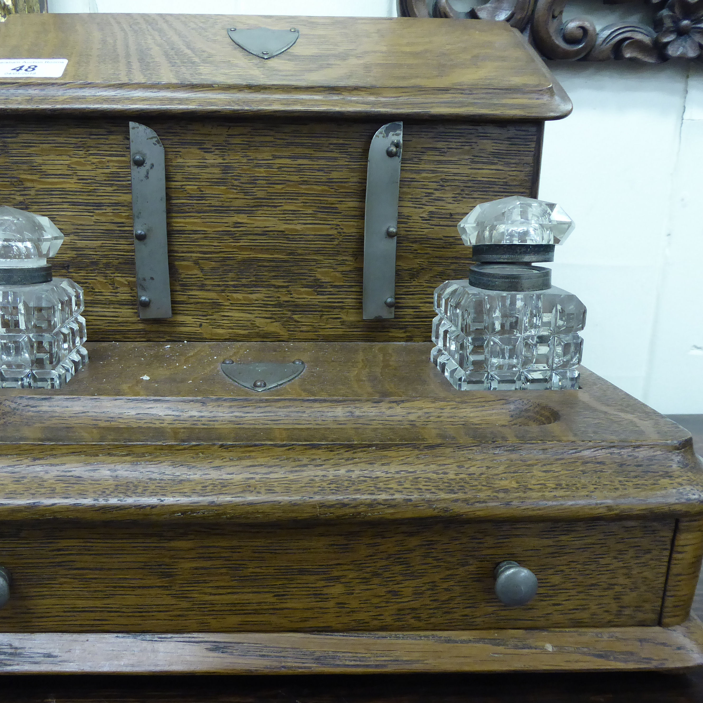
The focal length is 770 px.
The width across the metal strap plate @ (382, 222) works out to 16 millimeters.
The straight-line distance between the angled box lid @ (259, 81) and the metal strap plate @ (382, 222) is 87 millimeters.
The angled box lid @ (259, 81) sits 353 millimeters from the camera.
